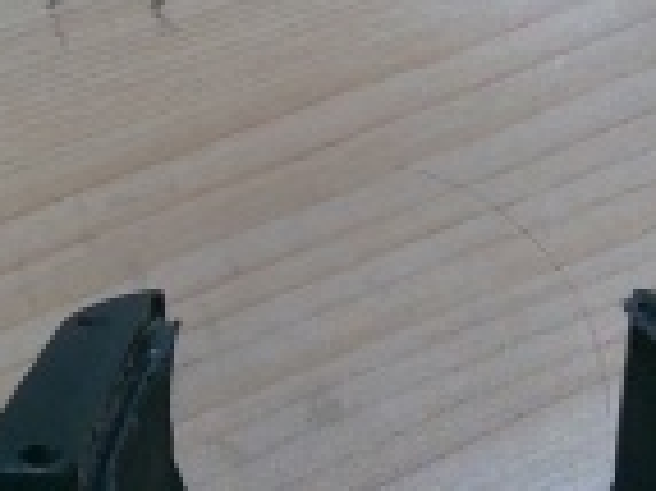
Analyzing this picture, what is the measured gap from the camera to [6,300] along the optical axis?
0.17 meters

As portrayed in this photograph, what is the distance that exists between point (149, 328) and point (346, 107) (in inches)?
3.96

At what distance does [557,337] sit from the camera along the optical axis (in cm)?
16.0

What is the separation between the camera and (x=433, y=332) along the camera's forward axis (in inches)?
6.37

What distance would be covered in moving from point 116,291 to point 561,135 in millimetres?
84

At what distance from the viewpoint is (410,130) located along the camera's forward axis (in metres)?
0.19

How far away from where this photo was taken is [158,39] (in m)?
0.21

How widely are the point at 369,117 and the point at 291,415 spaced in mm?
63

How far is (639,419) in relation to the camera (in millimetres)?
99

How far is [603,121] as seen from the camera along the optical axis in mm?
185

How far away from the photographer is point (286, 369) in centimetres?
16.0

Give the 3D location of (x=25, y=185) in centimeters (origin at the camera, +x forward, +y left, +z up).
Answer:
(18.6, 5.7, 1.1)

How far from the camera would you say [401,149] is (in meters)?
0.18

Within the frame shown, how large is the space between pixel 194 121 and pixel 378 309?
55 mm

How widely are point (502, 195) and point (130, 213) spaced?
6.6 centimetres

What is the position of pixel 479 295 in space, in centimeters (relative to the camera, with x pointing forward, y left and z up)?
(16.5, -2.5, -0.9)

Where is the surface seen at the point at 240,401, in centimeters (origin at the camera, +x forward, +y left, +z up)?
(15.7, 1.4, -2.5)
